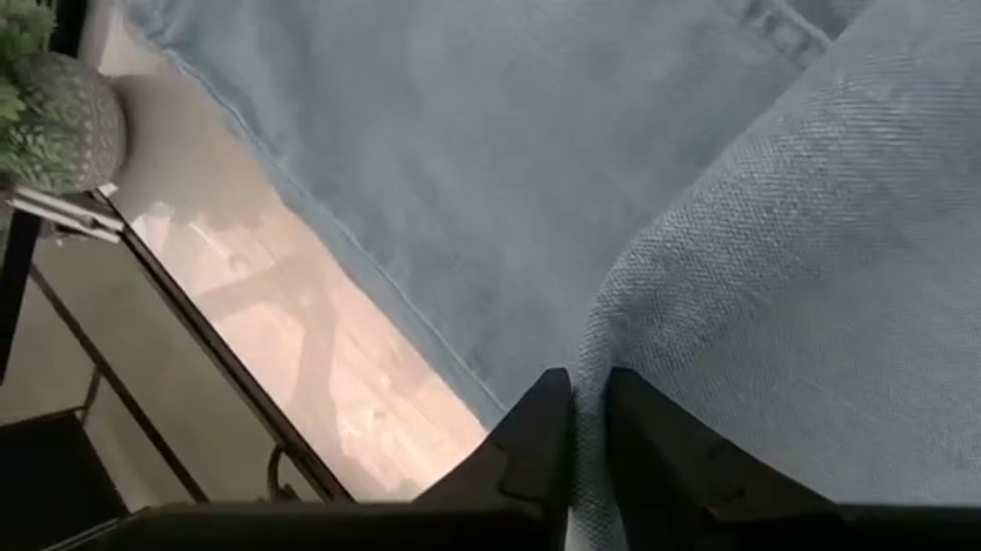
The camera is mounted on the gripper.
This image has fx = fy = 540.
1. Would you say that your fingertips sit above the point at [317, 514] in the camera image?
Yes.
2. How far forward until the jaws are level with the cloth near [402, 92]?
0.190 meters ahead.
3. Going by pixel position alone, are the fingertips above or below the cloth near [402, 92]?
The fingertips appear below the cloth near [402, 92] in the photo.
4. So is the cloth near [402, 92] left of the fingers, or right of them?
Left, I think.
